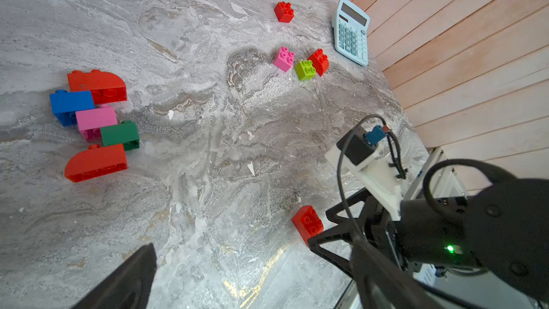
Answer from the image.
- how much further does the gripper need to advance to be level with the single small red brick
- 144mm
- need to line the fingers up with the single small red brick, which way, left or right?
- right
